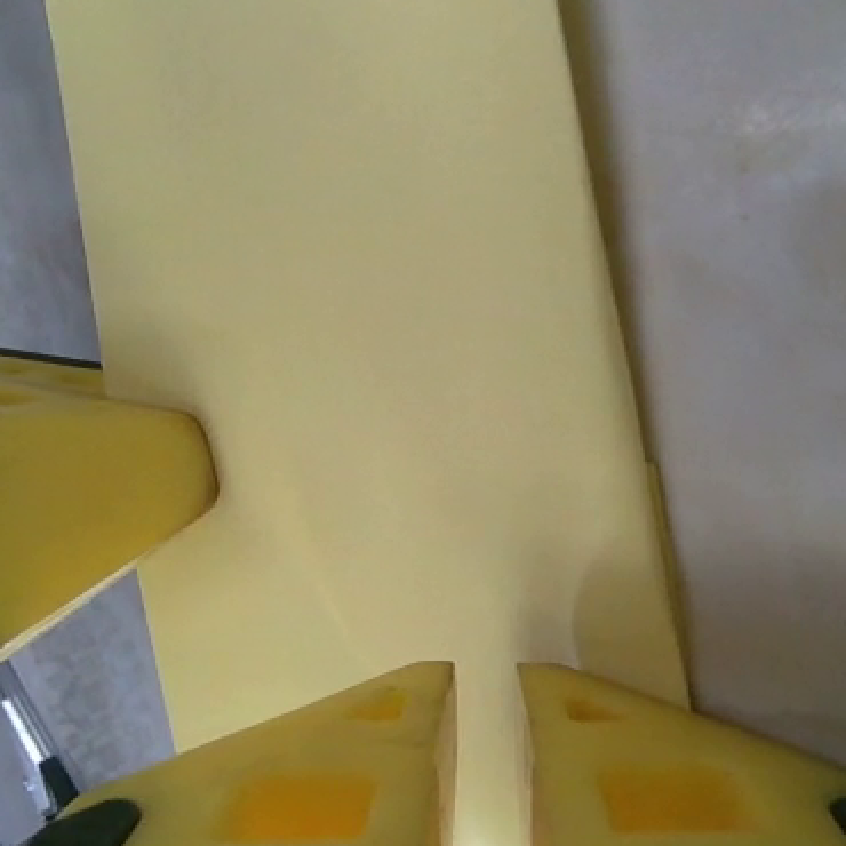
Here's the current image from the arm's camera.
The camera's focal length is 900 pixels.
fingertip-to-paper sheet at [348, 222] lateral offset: 1.5cm to the left
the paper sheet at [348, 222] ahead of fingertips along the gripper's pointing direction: 2.7cm
